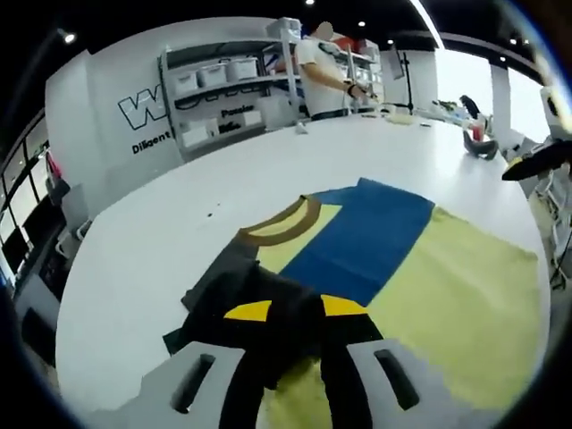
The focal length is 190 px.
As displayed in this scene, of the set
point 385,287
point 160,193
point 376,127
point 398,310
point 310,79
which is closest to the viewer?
point 398,310

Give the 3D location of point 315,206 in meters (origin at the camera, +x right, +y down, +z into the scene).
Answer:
(0.039, -0.013, 0.290)

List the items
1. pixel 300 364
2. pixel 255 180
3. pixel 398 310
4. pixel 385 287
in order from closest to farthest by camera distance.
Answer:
1. pixel 300 364
2. pixel 398 310
3. pixel 385 287
4. pixel 255 180

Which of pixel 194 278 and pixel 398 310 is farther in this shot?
pixel 194 278

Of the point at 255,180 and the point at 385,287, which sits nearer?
the point at 385,287

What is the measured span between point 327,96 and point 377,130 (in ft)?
2.011

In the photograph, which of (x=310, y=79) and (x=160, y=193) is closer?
(x=160, y=193)

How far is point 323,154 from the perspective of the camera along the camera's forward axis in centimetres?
51.3

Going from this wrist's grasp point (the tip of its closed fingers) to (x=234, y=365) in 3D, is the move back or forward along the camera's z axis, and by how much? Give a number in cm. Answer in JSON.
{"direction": "back", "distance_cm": 7.7}

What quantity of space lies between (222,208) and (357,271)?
263 mm

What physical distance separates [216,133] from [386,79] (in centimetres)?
417.8

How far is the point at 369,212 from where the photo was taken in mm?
256

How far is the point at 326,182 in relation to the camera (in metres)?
0.360

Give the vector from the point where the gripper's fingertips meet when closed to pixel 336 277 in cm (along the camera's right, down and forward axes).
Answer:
(4.9, 1.3, 5.4)

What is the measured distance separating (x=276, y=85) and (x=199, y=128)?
159.7 centimetres

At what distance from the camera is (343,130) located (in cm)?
78.2

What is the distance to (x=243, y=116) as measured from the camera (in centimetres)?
199.9

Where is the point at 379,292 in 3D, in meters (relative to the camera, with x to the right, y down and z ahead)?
(0.085, 0.075, 0.155)

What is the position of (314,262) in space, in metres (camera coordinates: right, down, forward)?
(0.026, 0.052, 0.200)

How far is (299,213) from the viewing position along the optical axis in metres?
0.282

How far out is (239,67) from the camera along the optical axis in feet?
4.972

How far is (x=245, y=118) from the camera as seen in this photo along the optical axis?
1976 millimetres

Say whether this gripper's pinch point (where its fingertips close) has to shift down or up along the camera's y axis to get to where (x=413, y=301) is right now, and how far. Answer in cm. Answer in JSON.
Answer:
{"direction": "down", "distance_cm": 3.2}

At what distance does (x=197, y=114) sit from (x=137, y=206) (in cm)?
212.5

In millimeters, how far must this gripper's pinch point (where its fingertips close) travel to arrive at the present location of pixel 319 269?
75

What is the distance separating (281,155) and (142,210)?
450 millimetres

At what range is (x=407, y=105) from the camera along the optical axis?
1.507 metres
